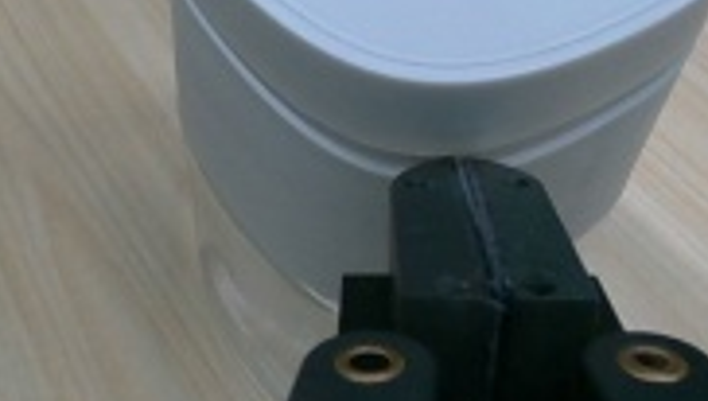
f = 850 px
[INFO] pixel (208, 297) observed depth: 20.9 cm
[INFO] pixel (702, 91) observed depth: 26.5 cm
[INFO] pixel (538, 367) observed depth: 7.7 cm
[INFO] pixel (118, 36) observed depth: 26.0 cm
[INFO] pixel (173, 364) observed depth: 19.7 cm
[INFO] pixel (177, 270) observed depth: 21.2 cm
